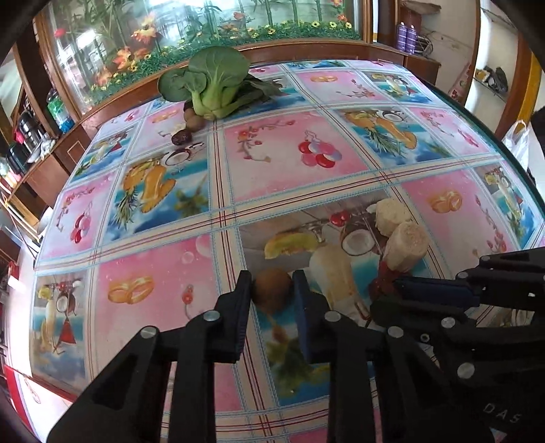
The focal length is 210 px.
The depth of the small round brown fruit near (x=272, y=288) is 10.5 cm.
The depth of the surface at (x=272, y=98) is 26.3 cm.
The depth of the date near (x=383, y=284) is 11.3 cm.
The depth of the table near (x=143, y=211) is 17.0 cm.
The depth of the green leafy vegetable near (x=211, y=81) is 20.3 cm.
